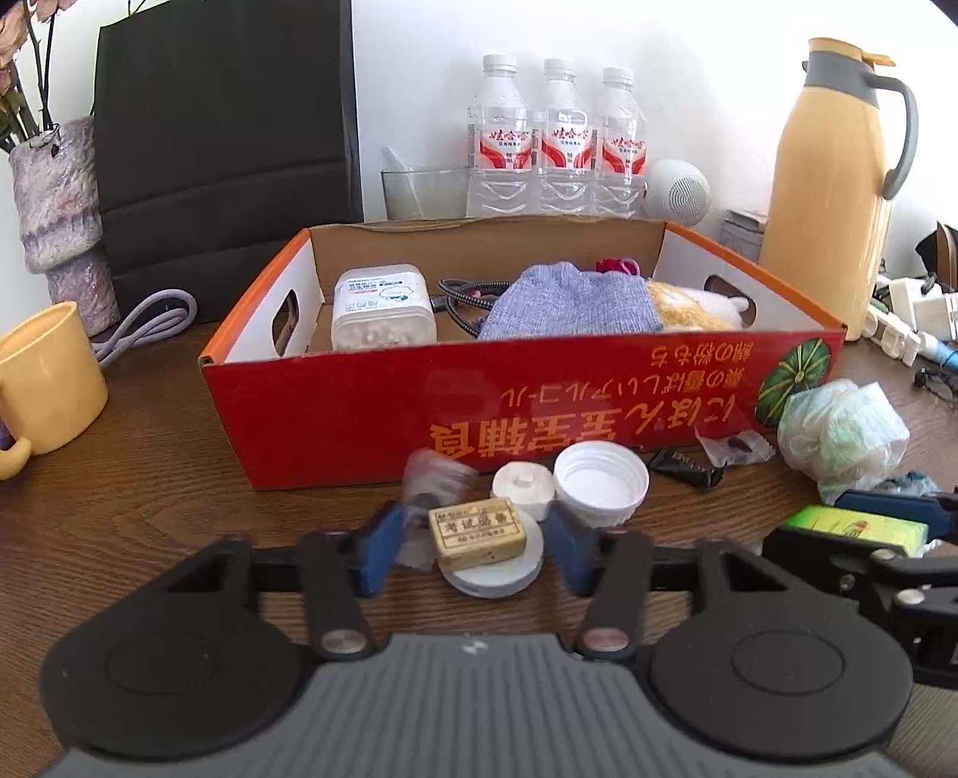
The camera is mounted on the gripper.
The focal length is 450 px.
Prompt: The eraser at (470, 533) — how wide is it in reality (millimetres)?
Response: 32 millimetres

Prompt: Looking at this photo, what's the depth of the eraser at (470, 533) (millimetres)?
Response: 153 millimetres

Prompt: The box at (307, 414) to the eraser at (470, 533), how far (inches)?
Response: 3.1 inches

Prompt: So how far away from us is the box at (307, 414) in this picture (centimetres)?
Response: 16.7 centimetres

